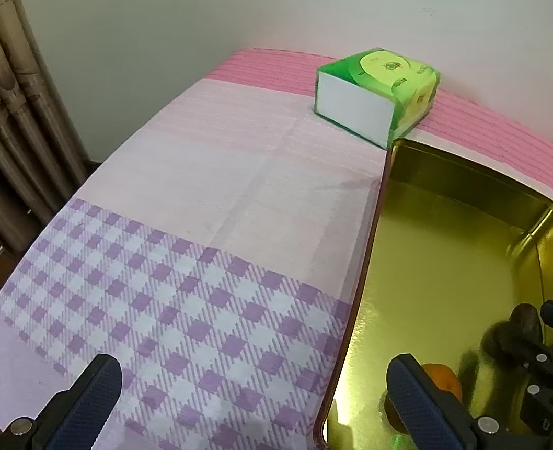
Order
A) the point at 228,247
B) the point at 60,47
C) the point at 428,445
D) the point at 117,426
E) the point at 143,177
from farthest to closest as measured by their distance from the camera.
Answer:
the point at 60,47 → the point at 143,177 → the point at 228,247 → the point at 117,426 → the point at 428,445

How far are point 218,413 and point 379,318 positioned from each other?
4.68 inches

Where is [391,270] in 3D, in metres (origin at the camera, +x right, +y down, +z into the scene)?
(0.084, 0.031, 0.222)

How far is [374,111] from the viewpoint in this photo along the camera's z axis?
0.295 m

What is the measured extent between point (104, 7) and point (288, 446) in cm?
79.9

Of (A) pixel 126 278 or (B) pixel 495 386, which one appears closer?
(B) pixel 495 386

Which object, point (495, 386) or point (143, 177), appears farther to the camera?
point (143, 177)

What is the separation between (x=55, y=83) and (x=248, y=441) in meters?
1.054

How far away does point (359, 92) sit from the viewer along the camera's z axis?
29.4cm

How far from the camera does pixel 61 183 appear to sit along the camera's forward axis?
90.0 centimetres

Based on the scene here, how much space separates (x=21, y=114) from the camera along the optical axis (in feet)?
2.221

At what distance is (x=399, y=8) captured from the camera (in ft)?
1.188

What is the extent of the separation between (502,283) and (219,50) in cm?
56.6

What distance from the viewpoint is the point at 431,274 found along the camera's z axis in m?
0.221

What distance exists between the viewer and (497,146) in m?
0.339

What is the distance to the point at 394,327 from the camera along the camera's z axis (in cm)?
19.6

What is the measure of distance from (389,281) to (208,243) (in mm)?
136

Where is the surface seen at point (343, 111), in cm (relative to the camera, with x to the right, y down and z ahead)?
(7.1, -12.1, 32.2)

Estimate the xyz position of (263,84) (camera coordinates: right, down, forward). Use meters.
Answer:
(-0.015, -0.189, 0.404)

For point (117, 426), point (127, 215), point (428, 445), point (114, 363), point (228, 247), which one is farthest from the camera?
point (127, 215)

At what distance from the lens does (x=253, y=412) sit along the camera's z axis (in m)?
0.163

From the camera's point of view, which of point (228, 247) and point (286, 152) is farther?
point (286, 152)

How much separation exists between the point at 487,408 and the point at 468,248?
13.0 centimetres
